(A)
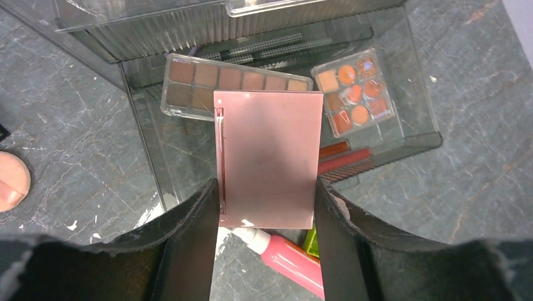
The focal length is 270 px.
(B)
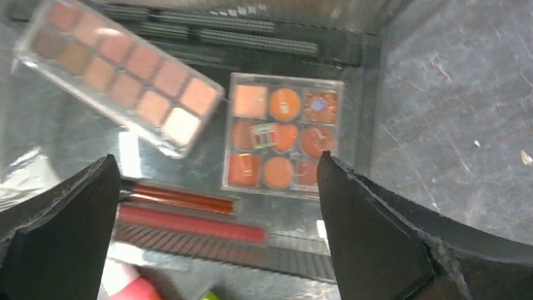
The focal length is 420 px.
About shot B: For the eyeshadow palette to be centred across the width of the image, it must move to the right.
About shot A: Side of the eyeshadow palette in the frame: right.
